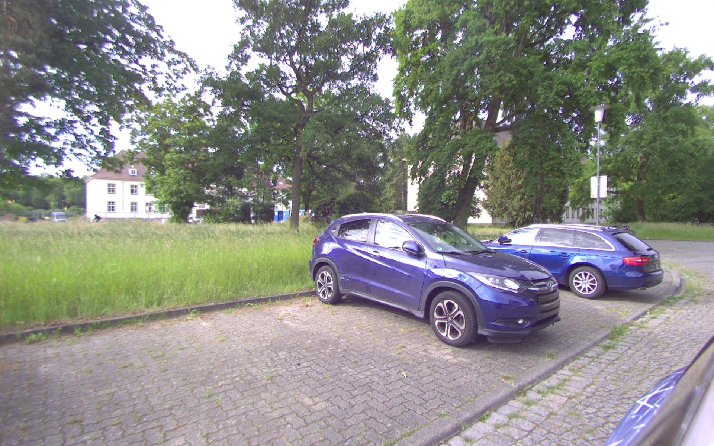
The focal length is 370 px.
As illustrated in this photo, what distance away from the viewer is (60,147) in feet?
78.4

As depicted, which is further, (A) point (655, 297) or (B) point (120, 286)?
(A) point (655, 297)

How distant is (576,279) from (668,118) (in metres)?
52.1

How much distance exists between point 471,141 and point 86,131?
24.1 metres

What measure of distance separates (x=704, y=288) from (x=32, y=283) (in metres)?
13.1

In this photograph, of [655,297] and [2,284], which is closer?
[2,284]

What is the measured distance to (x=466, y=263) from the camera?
454 cm

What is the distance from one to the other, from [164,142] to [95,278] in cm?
4353

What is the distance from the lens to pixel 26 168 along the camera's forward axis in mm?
21664

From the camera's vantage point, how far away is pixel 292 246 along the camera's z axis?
8716 mm

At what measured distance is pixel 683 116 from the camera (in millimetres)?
45457

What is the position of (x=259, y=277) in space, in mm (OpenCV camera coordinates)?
(-1824, 1100, 7235)

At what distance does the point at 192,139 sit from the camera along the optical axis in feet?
144

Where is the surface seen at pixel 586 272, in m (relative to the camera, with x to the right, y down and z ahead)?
(4.80, 1.05, 7.56)

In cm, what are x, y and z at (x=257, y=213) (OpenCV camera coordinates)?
(-1191, -59, 4659)

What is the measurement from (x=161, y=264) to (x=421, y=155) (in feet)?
85.9

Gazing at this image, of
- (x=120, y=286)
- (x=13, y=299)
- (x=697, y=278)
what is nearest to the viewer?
(x=13, y=299)

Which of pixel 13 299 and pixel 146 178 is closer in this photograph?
pixel 13 299

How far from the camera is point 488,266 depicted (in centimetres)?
444

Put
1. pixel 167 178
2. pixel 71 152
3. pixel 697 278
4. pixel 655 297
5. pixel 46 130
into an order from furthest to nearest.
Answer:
pixel 167 178 > pixel 71 152 > pixel 46 130 > pixel 697 278 > pixel 655 297

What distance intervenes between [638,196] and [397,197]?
38.3 meters

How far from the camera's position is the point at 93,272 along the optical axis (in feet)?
20.4

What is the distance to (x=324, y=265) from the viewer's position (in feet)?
21.6
